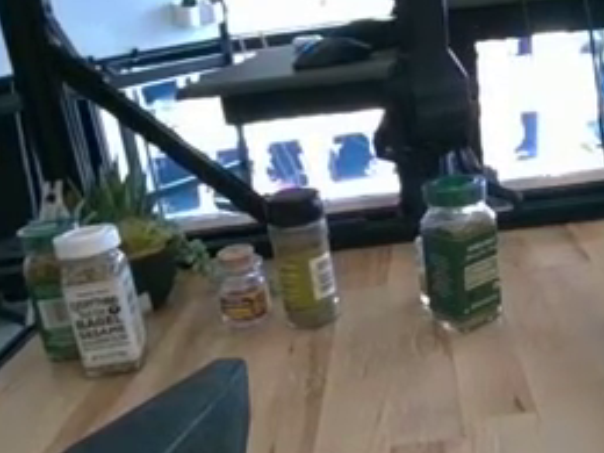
Imagine arms parked at each side of the frame. Which arm, right or left, would need to stretch more to reach the white-lidded spice jar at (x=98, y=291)?
right
Which way should the gripper drift, left or right, to bump into the white-lidded spice jar?
left
